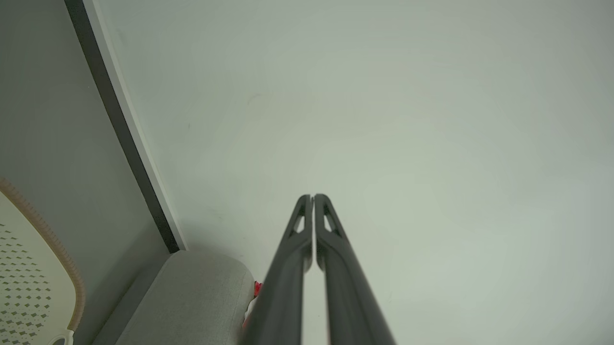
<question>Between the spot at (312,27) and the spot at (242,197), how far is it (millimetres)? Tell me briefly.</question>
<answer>It's about 478 millimeters.</answer>
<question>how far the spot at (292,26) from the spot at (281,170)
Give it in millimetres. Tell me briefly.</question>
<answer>roughly 341 millimeters</answer>
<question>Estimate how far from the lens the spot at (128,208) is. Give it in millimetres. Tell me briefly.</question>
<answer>The camera is 640 millimeters from the spot at (128,208).</answer>
